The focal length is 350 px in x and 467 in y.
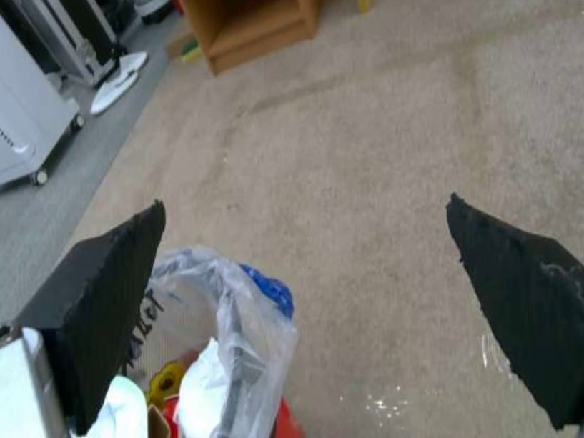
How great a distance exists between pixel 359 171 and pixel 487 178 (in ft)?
0.75

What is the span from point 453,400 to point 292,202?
417 millimetres

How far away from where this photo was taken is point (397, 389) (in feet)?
1.58

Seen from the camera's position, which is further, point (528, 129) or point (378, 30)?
point (378, 30)

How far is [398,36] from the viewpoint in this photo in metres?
0.93

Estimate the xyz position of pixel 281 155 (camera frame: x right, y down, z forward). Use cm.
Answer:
(-2.6, -11.7, 86.0)

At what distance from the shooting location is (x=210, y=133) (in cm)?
106.6

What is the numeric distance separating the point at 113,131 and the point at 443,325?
4.570 feet

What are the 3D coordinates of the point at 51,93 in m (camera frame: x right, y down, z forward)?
(-1.065, -0.416, 1.500)

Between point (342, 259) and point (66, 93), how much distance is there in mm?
1972

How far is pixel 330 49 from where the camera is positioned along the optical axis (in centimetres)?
102.9

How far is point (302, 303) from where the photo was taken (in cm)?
61.0

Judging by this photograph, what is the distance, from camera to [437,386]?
466 millimetres

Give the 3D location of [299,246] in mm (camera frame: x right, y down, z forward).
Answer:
(14, 39, 680)

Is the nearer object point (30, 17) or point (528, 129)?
point (528, 129)

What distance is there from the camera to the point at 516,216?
1.767 ft

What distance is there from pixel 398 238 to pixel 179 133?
2.687ft

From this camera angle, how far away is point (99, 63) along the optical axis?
183.4 cm

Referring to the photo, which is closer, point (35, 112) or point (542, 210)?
point (542, 210)

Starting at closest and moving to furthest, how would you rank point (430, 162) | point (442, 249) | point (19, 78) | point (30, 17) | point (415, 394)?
point (415, 394) < point (442, 249) < point (430, 162) < point (19, 78) < point (30, 17)

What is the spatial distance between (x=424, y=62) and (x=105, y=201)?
0.99 meters

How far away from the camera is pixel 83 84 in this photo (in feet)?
6.12

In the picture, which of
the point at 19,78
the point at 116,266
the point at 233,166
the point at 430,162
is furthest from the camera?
the point at 19,78
